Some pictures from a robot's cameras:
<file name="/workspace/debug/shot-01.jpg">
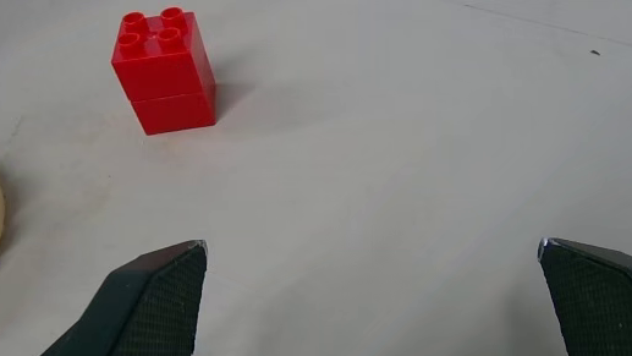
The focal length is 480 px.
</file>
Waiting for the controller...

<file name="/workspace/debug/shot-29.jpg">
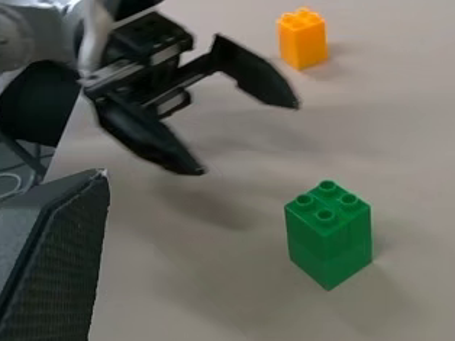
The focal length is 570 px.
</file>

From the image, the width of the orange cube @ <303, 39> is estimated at 0.042 m.
